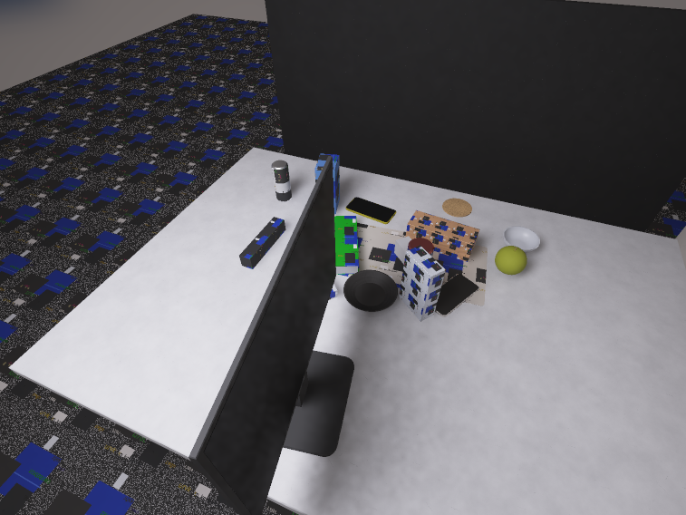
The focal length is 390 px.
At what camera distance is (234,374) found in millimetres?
403

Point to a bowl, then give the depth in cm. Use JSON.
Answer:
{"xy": [521, 238], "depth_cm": 117.6}

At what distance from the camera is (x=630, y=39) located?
1.10m

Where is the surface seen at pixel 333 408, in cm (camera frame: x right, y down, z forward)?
(-2.0, 31.6, 80.6)

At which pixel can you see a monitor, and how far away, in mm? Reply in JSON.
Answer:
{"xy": [279, 371], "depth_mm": 568}

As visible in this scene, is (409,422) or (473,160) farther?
(473,160)

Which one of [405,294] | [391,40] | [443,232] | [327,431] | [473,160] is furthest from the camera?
[473,160]

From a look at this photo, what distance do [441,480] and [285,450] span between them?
30.3 cm

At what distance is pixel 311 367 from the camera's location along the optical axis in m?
0.87

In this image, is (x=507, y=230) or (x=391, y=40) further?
(x=391, y=40)

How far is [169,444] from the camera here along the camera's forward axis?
767 mm

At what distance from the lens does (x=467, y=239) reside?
42.45 inches

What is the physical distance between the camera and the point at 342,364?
0.88 meters

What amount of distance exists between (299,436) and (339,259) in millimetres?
475

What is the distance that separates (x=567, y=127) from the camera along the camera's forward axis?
1313 mm

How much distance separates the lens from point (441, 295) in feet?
3.34

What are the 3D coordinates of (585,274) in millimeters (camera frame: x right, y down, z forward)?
(678, 47, 1078)

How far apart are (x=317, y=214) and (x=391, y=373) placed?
0.43m

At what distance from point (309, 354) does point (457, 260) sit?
56.5 cm

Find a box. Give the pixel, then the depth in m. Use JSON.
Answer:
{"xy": [443, 235], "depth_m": 1.093}
